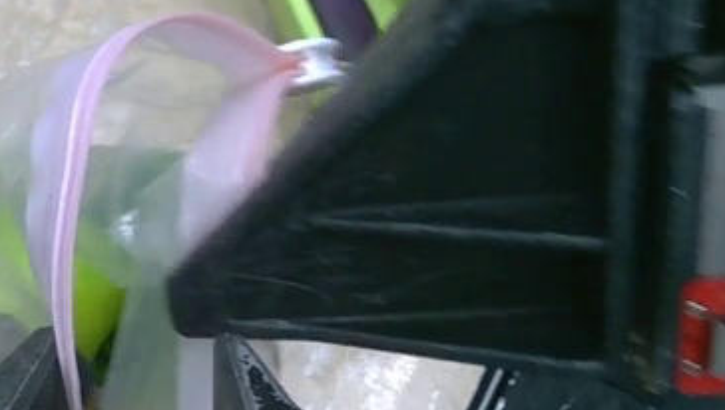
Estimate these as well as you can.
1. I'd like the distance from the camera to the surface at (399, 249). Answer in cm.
16
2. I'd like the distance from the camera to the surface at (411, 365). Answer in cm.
48
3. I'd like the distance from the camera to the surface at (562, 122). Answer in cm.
15
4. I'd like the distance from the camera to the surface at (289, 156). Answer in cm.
15
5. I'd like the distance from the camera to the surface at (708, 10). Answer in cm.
13
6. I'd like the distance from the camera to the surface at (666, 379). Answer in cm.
14
